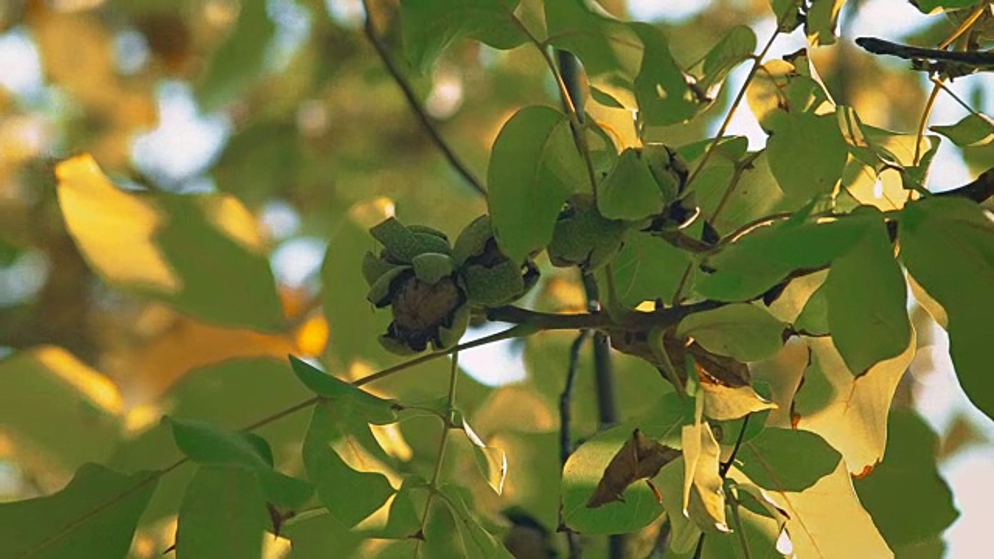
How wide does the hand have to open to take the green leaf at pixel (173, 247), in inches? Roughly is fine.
2 in

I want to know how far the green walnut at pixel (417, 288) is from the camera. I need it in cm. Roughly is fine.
84 cm

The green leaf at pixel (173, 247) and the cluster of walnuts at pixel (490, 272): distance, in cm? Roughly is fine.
22 cm

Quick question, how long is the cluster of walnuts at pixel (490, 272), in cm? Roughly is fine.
12 cm

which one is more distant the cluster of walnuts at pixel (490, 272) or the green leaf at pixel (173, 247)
the green leaf

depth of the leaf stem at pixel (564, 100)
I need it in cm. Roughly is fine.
83 cm

